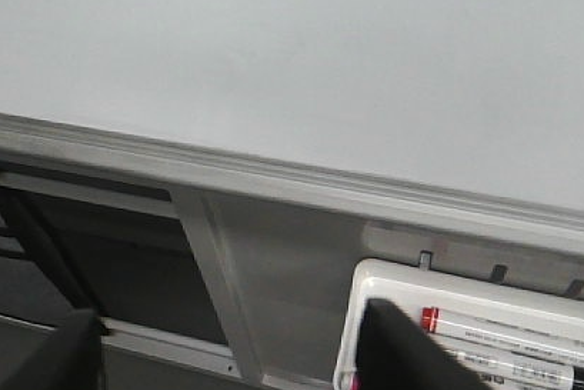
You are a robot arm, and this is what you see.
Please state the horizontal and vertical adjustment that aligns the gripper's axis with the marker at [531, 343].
168 mm right, 158 mm down
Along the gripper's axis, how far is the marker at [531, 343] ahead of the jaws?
228 mm
